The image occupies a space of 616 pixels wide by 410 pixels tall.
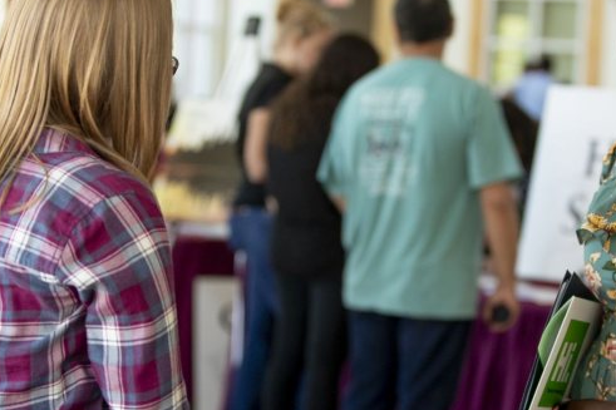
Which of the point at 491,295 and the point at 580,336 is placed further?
the point at 491,295

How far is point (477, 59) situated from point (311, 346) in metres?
15.8

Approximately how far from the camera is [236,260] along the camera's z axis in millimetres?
5441

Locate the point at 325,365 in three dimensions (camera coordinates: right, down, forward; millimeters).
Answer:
(54, 496, 4375)

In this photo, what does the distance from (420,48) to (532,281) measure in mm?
1317

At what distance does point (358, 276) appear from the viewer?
3969 millimetres

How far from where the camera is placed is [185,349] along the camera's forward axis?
210 inches

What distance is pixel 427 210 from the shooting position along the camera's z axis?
3870mm

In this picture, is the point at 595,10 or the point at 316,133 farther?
the point at 595,10

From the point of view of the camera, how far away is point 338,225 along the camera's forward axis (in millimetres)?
4342

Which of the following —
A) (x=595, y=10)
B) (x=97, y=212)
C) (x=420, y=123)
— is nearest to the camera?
(x=97, y=212)

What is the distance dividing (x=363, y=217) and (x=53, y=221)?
2638mm

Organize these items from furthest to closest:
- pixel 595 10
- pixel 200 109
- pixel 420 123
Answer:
pixel 595 10 → pixel 200 109 → pixel 420 123

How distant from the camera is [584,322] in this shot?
5.96ft

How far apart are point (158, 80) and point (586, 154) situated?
3089 millimetres

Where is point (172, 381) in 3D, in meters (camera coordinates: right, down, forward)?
(-0.13, 0.17, 1.41)

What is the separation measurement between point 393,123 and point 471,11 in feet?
53.0

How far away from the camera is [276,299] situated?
4756 mm

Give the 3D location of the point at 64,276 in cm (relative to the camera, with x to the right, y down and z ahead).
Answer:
(-23, 7, 138)

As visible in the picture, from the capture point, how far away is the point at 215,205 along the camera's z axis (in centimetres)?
680

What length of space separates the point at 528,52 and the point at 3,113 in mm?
18687

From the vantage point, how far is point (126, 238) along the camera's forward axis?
4.54ft

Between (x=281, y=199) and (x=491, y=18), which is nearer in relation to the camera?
(x=281, y=199)
